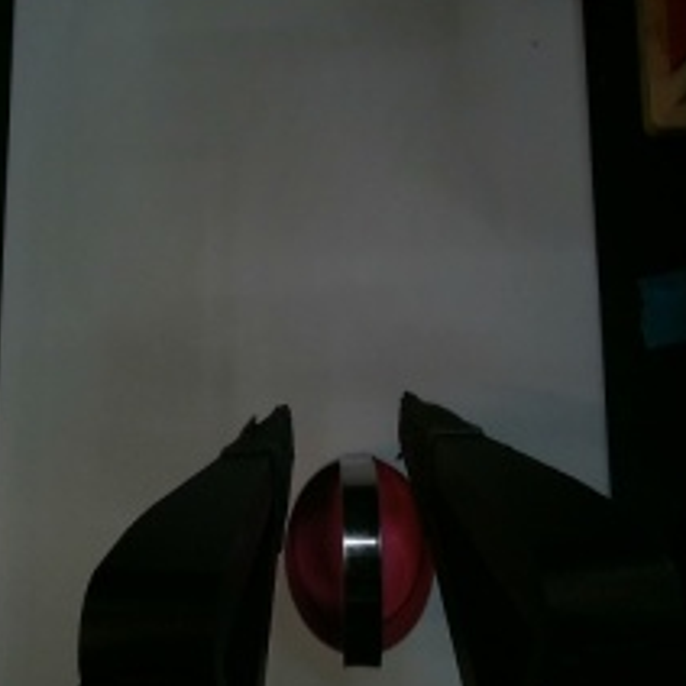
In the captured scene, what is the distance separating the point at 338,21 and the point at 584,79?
109 millimetres

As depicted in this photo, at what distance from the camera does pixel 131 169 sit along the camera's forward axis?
219 mm

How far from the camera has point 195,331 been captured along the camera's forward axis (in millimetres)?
210

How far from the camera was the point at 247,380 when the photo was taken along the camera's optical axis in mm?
208

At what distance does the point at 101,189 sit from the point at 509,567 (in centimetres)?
20.5

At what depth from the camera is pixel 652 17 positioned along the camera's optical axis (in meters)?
0.22

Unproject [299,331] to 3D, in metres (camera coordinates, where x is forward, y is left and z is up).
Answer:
(0.211, 0.018, 0.003)

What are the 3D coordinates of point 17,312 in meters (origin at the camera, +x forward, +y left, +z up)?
(0.210, 0.140, 0.010)

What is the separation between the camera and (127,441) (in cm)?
20.4

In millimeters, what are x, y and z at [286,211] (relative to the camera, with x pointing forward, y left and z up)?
(217, 24, 42)

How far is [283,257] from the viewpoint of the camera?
0.21m

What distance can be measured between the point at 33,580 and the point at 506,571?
195 millimetres

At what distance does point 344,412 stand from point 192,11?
0.15 meters

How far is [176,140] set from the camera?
0.22 metres

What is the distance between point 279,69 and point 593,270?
149mm

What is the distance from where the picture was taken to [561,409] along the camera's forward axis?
20.8cm

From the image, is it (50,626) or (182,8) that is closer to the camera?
(50,626)

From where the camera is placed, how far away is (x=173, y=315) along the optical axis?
0.21m

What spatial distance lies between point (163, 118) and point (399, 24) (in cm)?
10.9
